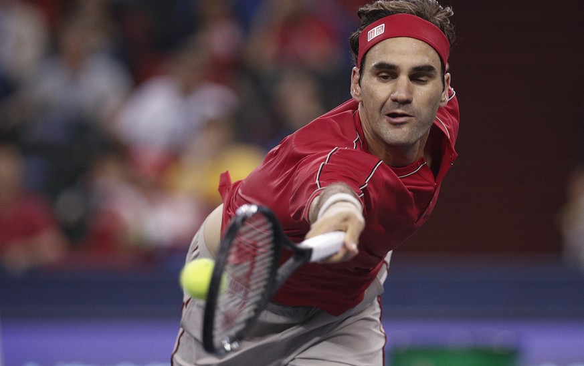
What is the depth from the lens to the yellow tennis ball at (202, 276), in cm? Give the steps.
Edge pixels: (179, 282), (214, 265)
True size parallel to the image plane: about 12.5 cm
Size in the image = sqrt((214 - 179)^2 + (282 - 265)^2) = 39 px
Focal length: about 1730 px
Distance = focal length * true size / size in the image = 1730 * 12.5 / 39 = 554.5 cm
